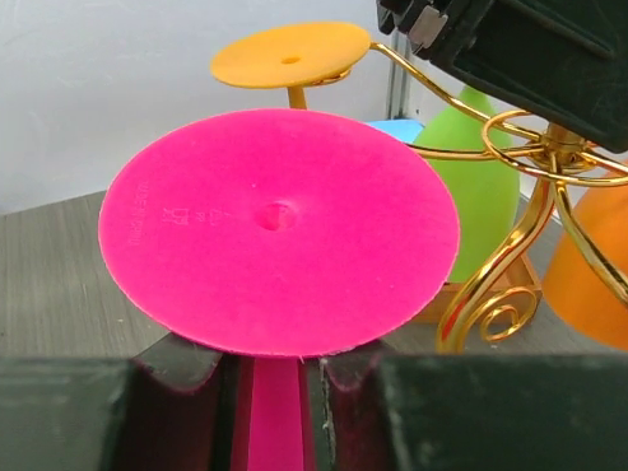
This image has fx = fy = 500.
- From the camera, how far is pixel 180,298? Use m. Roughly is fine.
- Around 0.09 meters
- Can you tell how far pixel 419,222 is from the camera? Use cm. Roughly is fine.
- Around 10 centimeters
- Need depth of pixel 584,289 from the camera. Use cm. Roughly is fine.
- Around 28 centimeters
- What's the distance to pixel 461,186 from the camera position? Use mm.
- Around 299 millimeters
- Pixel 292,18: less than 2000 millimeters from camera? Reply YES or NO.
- YES
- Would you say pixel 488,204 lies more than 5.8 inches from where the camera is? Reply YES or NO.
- YES
